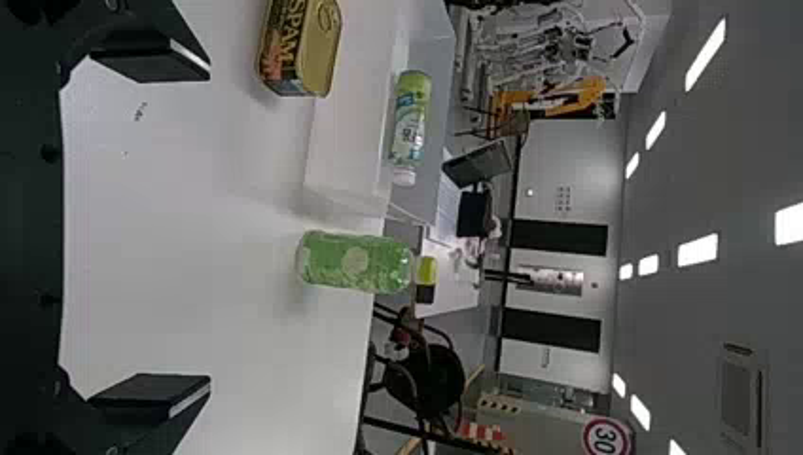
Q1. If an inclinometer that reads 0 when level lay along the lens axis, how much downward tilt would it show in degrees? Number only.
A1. 18

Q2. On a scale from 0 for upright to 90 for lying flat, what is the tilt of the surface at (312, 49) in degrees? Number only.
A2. 87

